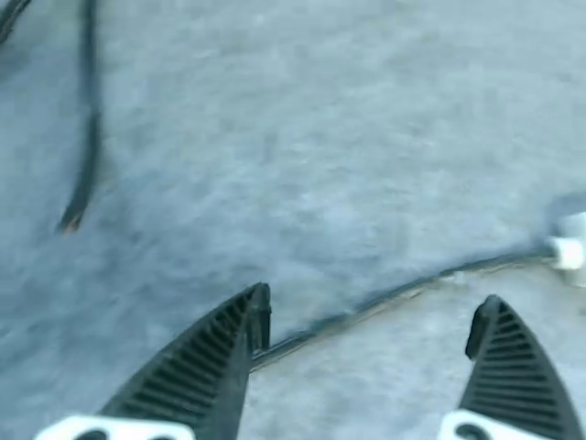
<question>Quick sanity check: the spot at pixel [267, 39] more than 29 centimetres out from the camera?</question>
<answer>No</answer>
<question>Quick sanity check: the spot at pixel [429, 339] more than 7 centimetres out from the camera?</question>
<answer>Yes</answer>
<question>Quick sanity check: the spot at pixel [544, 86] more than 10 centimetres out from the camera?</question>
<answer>Yes</answer>
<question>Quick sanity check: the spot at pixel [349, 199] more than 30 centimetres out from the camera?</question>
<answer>No</answer>
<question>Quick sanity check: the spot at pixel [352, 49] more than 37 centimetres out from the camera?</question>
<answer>No</answer>
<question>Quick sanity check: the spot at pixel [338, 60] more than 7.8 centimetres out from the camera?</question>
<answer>Yes</answer>
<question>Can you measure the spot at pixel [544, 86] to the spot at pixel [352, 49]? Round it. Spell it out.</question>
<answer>Eight centimetres</answer>
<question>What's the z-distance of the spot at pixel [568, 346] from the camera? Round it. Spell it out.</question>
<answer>Sixteen centimetres</answer>
